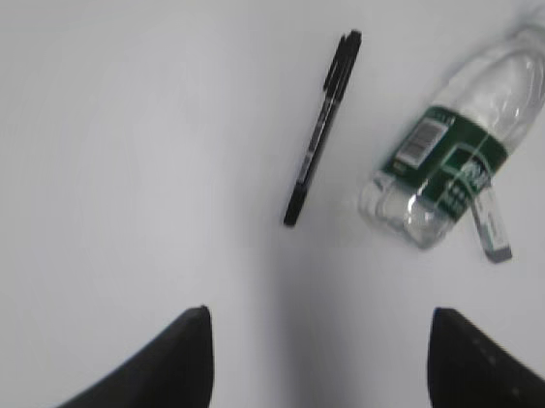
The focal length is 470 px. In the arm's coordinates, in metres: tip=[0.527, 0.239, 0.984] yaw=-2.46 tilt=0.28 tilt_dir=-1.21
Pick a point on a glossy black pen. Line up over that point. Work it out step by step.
Glossy black pen: pixel (339, 74)
Going straight down, the gripper lands at: (287, 231)
Offset right in the picture: about 0.033 m
Offset up in the picture: about 0.102 m
Picture right, in the arm's axes = (cos(yaw), sin(yaw)) = (cos(-2.46), sin(-2.46)) = (-0.777, -0.630)
Picture up, in the arm's axes = (-sin(yaw), cos(yaw)) = (0.630, -0.777)
Move = offset right * picture right + offset up * picture up = 0.033 * (-0.777, -0.630) + 0.102 * (0.630, -0.777) = (0.039, -0.100) m
New position = tip + move = (0.527, 0.239) + (0.039, -0.100) = (0.566, 0.139) m
Length of the move = sqrt(0.039^2 + (-0.100)^2) = 0.107 m
Lined up before the move (within 0.02 m)? 0.107 >= 0.02, so no
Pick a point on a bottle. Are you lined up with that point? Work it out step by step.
Bottle: pixel (480, 116)
Going straight down, the gripper lands at: (287, 231)
Offset right in the picture: about 0.108 m
Offset up in the picture: about 0.072 m
Picture right, in the arm's axes = (cos(yaw), sin(yaw)) = (cos(-2.46), sin(-2.46)) = (-0.777, -0.630)
Picture up, in the arm's axes = (-sin(yaw), cos(yaw)) = (0.630, -0.777)
Move = offset right * picture right + offset up * picture up = 0.108 * (-0.777, -0.630) + 0.072 * (0.630, -0.777) = (-0.039, -0.124) m
New position = tip + move = (0.527, 0.239) + (-0.039, -0.124) = (0.488, 0.115) m
Length of the move = sqrt((-0.039)^2 + (-0.124)^2) = 0.130 m
Lined up (within 0.02 m)? 0.130 >= 0.02, so no
